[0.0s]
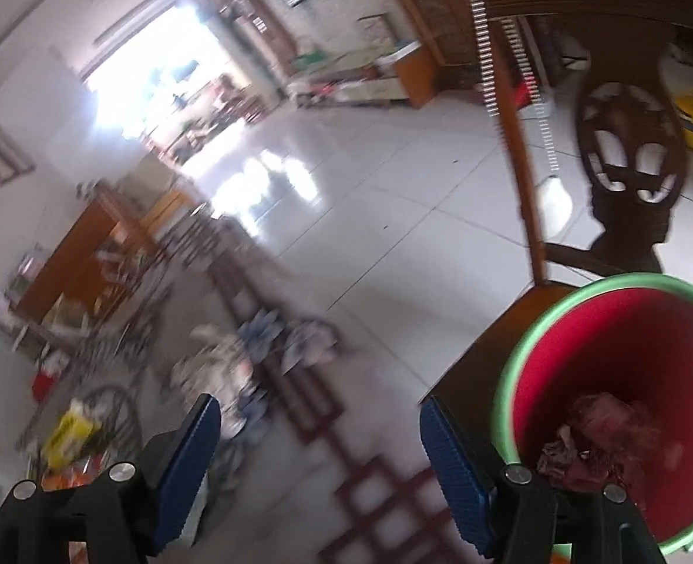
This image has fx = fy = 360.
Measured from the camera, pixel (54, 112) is 2.32 m away.
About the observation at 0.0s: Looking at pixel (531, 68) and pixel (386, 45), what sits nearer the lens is pixel (531, 68).
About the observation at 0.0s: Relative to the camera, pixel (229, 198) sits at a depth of 2.99 m.
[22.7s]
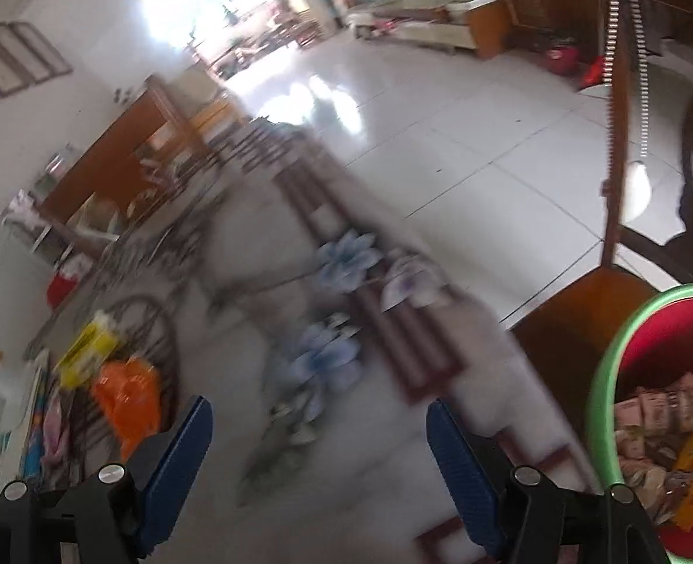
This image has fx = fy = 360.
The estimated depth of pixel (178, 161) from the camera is 0.69 m.
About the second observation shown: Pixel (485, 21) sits 1.78 m from the camera.
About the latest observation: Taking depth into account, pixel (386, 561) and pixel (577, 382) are 0.41 m apart.
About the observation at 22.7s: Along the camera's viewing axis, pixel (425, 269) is 0.27 m out.
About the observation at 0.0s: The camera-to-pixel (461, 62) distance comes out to 1.99 m.
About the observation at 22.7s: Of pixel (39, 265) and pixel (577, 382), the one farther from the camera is pixel (39, 265).
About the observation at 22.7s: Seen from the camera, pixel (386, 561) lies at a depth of 0.16 m.
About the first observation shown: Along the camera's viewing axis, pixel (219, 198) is 3.13 m out.
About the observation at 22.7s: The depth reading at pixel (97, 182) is 0.64 m.
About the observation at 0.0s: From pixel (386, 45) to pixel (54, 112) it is 3.07 m.
